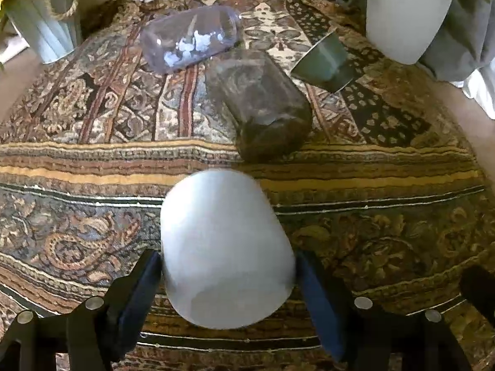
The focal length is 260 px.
<question>Edge to edge, how wide is the white cup located at x=230, y=262? Answer in a sentence.</question>
<answer>A grasp on the white cup located at x=230, y=262 requires a jaw opening of about 5.5 cm.</answer>
<question>distance from camera to the white plant pot located at x=406, y=13? Answer in a sentence.</question>
<answer>From the viewpoint of this photo, the white plant pot located at x=406, y=13 is 23.7 cm away.</answer>
